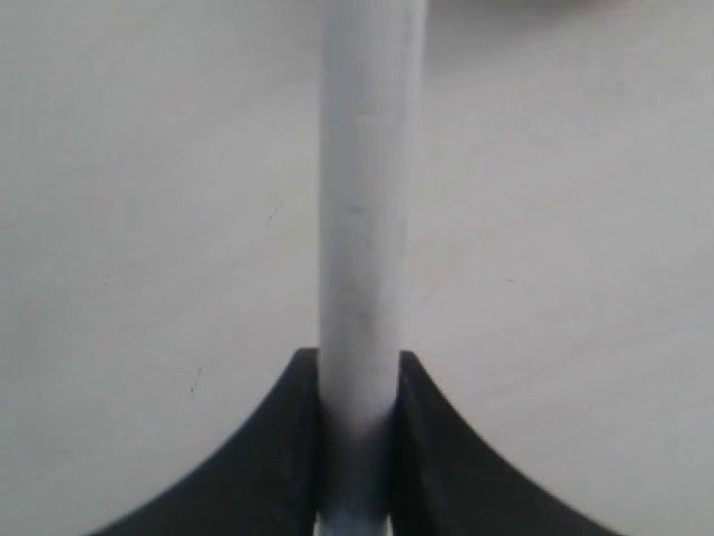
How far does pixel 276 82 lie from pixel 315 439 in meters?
0.281

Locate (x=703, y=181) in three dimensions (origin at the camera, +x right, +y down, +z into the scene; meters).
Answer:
(0.185, -0.032, 0.295)

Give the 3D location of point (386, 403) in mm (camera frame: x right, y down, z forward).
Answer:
(5, 26, 89)

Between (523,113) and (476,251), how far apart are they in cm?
8.2

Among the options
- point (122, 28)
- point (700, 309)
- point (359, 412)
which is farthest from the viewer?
point (122, 28)

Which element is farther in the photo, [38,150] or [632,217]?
[38,150]

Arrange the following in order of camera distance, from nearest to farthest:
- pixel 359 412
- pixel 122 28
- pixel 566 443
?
pixel 359 412 → pixel 566 443 → pixel 122 28

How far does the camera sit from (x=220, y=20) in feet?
1.115

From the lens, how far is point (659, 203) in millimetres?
300

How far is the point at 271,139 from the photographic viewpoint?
1.119 feet

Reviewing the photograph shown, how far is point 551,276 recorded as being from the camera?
31.6cm

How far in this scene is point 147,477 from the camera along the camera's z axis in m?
0.387

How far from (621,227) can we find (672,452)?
13.1 centimetres

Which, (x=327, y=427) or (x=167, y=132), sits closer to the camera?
(x=327, y=427)

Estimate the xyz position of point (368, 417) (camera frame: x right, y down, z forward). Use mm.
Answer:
(2, 28, 87)

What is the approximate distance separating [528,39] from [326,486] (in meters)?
0.279

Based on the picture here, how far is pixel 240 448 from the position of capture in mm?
77

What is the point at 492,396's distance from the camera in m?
0.331

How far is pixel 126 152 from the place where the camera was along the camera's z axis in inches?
14.27

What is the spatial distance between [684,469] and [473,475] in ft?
1.020

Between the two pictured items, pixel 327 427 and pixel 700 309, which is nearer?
pixel 327 427

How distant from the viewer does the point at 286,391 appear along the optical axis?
3.73 inches

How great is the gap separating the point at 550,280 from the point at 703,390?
100mm
